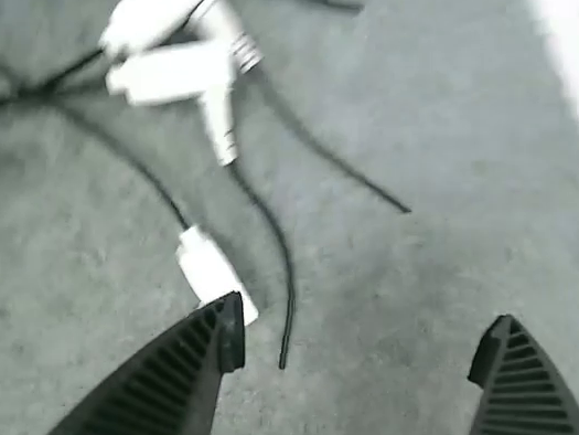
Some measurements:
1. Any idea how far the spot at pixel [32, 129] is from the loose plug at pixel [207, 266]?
about 10.8 centimeters
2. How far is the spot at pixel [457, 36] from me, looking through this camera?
about 31.4 centimeters
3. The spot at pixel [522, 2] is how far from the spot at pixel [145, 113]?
about 25.1 centimeters
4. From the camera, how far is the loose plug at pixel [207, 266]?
about 26.2 centimeters
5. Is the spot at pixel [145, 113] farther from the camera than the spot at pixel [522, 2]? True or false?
false
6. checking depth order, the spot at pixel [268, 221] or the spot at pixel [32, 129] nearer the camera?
the spot at pixel [32, 129]
